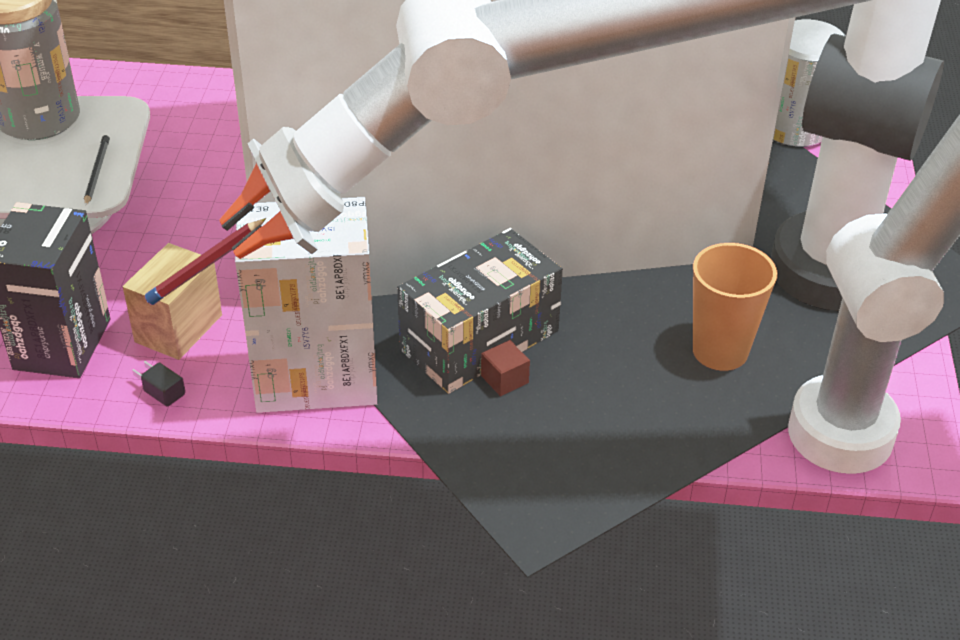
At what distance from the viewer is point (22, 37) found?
4.117ft

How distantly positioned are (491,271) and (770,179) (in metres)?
0.37

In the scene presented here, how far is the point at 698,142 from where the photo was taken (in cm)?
121.9

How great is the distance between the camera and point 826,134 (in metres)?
1.18

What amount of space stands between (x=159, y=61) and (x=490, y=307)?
153.5cm

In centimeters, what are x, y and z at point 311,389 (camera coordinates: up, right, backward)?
(-5.7, -13.8, -115.9)

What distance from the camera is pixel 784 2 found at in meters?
0.86

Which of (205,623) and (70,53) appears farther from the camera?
(70,53)

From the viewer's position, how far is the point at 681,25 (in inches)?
34.09

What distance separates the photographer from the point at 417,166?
118.8 cm

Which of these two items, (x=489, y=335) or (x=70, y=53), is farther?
(x=70, y=53)

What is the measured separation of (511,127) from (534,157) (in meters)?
0.04

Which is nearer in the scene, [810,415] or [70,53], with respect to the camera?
[810,415]

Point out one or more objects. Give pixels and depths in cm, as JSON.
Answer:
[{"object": "box", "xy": [310, 316], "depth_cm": 110.4}]

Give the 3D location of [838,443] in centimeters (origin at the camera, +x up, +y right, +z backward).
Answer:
(-9.7, 28.1, -110.9)

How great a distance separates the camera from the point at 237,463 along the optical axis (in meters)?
2.32

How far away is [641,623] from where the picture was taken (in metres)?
2.10

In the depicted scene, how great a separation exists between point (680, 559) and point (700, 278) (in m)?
1.11
